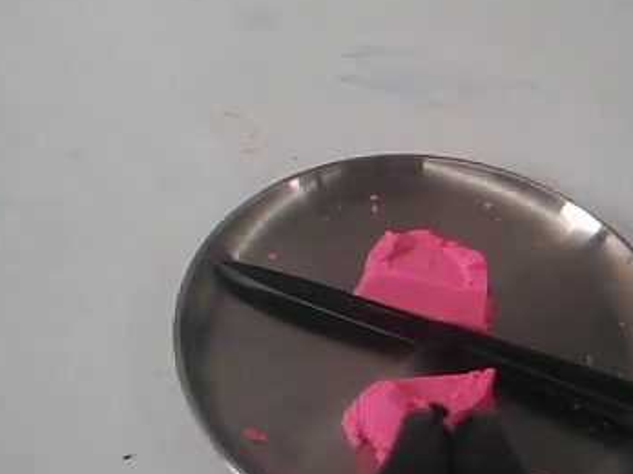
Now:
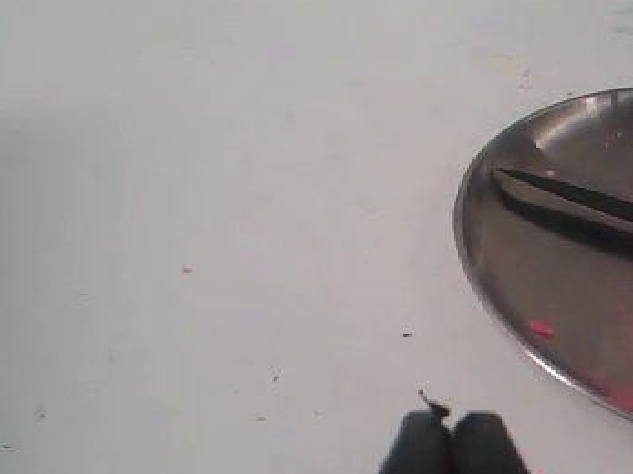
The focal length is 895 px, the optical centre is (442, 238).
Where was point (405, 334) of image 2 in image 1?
[127, 456]
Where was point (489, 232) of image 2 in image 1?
[210, 329]
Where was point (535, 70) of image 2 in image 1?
[262, 128]
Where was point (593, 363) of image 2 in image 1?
[301, 468]
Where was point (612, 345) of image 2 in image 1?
[318, 446]
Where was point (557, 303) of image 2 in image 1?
[271, 405]
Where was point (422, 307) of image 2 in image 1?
[143, 423]
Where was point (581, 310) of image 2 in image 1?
[293, 411]
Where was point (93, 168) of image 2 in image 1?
out of view
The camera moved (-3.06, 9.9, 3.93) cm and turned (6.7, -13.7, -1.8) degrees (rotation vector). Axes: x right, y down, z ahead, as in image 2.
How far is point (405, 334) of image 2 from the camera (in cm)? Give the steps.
Match in image 1: (127, 456)
Lens distortion: small
With the camera's turn undone = (127, 456) rotated by (-6.7, 13.7, 1.8) degrees = (338, 549)
Disparity in y = 549 − 334 = 215 px
Pixels from centre = 549 − 238 = 311 px
Depth = (focal length × move down − pixels from centre × move ahead) ÷ disparity = (895 × 9.9 − 311 × 3.93) ÷ 215 = (8860.5 − 1222.23) ÷ 215 = 7638.27 ÷ 215 = 35.5 cm
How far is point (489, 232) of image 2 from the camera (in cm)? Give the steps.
Match in image 1: (210, 329)
Lens distortion: small
With the camera's turn undone = (210, 329) rotated by (-6.7, 13.7, 1.8) degrees = (423, 428)
Disparity in y = 428 − 232 = 196 px
Pixels from centre = 428 − 238 = 190 px
Depth = (focal length × move down − pixels from centre × move ahead) ÷ disparity = (895 × 9.9 − 190 × 3.93) ÷ 196 = (8860.5 − 746.7) ÷ 196 = 8113.8 ÷ 196 = 41.4 cm
